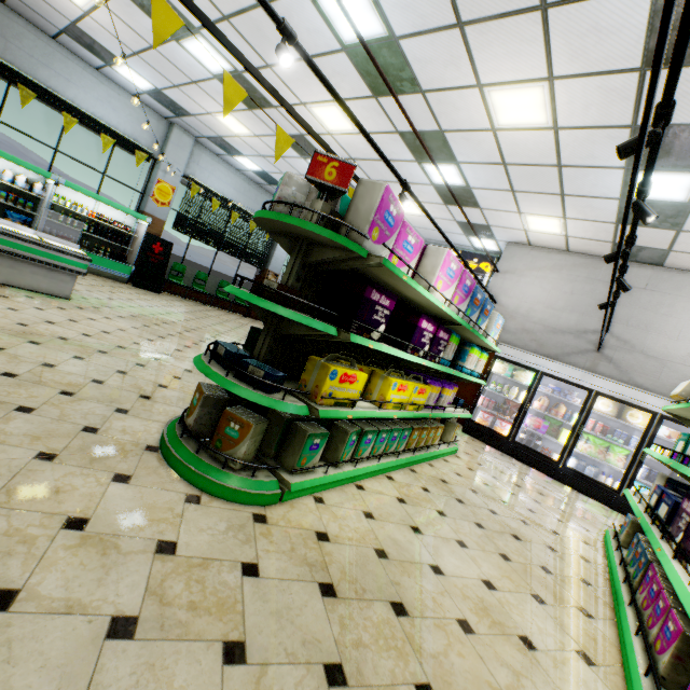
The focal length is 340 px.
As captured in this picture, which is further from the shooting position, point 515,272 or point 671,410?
point 515,272

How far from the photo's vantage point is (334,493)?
9.78 feet

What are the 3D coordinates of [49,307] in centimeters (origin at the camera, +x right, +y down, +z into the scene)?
(-426, -54, 496)

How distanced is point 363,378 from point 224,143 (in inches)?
414

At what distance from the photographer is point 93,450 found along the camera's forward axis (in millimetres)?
2283

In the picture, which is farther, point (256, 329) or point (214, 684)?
point (256, 329)

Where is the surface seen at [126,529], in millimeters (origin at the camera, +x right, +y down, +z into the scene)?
(-1122, 950, 1772)

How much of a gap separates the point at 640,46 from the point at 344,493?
5.18 m

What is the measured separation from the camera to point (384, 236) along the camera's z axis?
2.66 m

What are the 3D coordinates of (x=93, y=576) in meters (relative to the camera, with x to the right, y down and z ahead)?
(-1.08, 0.99, 1.48)

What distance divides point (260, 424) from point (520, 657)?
82.0 inches

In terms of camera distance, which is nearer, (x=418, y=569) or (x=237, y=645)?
(x=237, y=645)

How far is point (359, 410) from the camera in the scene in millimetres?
2971

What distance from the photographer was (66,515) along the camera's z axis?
1.71 meters

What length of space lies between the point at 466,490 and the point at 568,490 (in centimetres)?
372

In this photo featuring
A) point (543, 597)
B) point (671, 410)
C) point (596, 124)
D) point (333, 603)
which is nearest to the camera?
point (333, 603)

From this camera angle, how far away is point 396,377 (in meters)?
3.64

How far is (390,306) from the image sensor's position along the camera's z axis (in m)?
2.85

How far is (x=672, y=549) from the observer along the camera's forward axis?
8.31ft

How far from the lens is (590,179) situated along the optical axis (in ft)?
18.3

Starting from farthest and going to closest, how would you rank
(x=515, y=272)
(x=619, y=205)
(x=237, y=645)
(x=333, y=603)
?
(x=515, y=272), (x=619, y=205), (x=333, y=603), (x=237, y=645)

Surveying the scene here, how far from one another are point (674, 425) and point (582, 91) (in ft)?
20.8

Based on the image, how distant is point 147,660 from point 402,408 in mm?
2856
